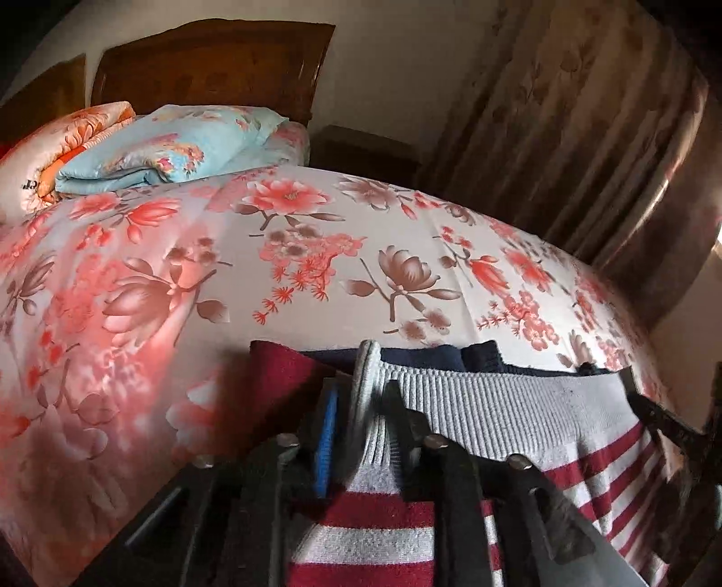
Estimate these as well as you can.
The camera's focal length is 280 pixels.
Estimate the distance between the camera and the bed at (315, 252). approx. 7.9 in
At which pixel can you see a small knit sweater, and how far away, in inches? (518, 415), 5.0 in
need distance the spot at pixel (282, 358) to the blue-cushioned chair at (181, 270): can't see any blue-cushioned chair
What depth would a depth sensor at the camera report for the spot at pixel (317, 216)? approx. 9.2 in
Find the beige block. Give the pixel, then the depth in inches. beige block not found
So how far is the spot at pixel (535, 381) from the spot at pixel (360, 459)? approx. 5.0 in
